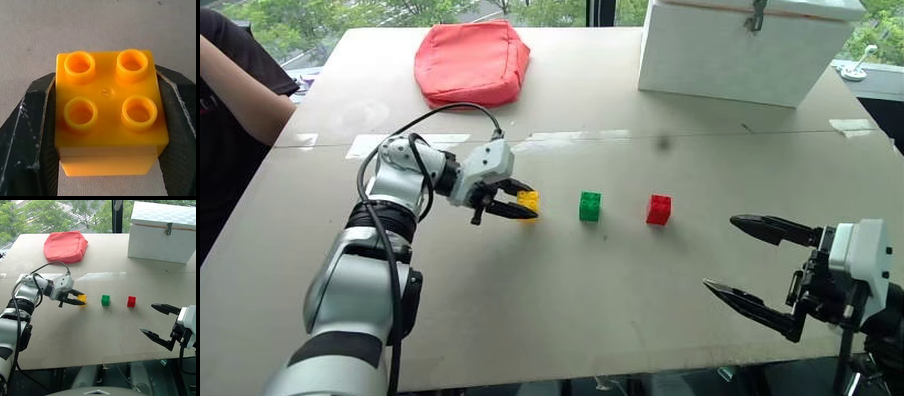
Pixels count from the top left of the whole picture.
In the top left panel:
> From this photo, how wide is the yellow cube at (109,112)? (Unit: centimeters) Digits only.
3.1
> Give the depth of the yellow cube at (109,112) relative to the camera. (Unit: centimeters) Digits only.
8.0
